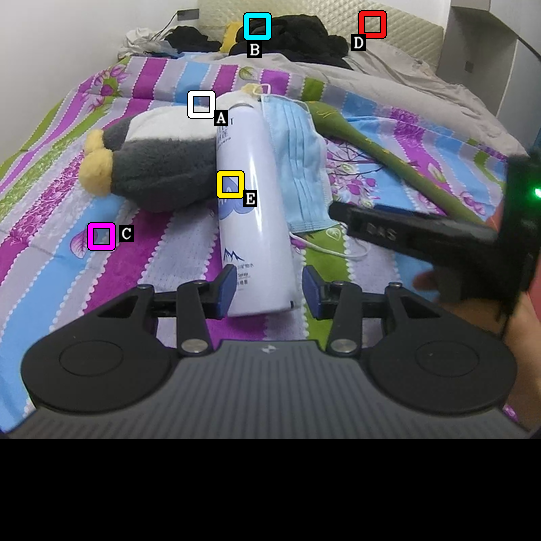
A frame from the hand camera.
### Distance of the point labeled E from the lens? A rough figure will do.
223 mm

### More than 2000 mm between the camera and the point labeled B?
no

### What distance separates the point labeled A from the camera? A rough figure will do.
562 mm

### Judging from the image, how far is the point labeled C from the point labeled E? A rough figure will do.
181 mm

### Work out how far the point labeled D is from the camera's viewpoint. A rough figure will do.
1353 mm

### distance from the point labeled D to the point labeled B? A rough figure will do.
1092 mm

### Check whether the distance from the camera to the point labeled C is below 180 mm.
no

